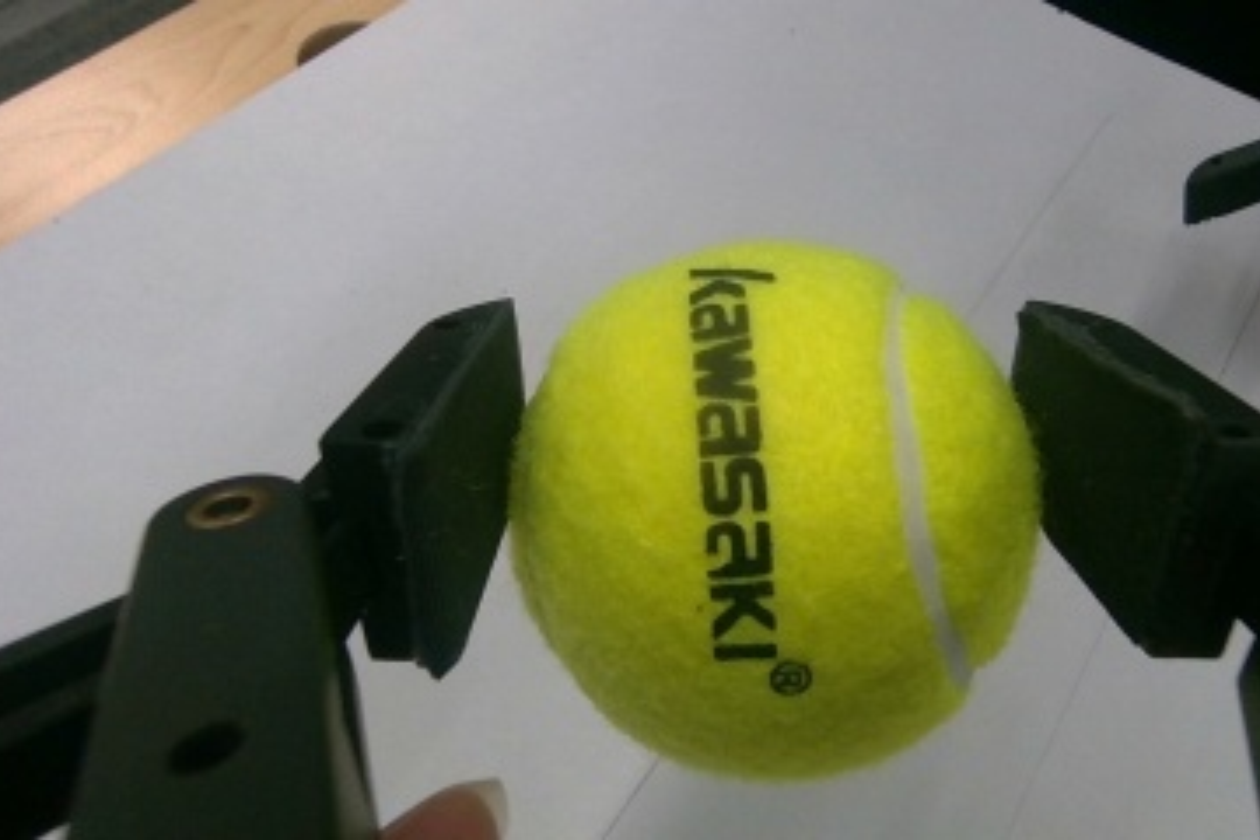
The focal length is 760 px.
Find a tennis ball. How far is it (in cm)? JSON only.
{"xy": [775, 463], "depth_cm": 6.3}
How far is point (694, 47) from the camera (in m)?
0.36
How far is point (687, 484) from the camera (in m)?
0.06
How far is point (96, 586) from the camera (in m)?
0.22
